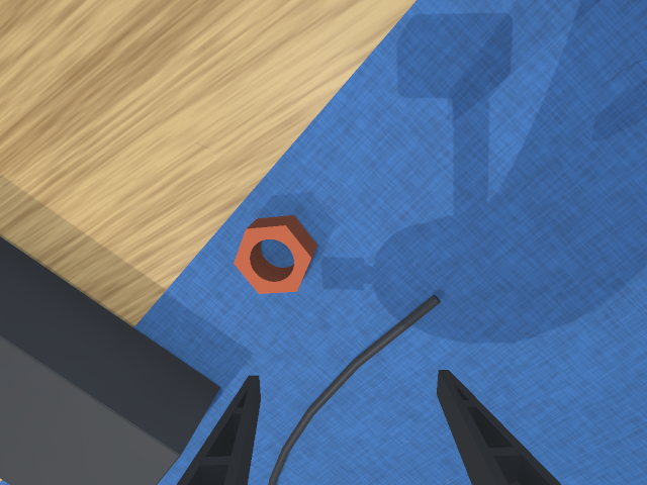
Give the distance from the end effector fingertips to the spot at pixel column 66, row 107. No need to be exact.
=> 22 cm
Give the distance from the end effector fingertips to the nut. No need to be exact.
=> 11 cm
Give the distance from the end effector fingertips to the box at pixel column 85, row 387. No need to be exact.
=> 17 cm
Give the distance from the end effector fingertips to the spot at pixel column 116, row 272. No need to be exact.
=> 20 cm
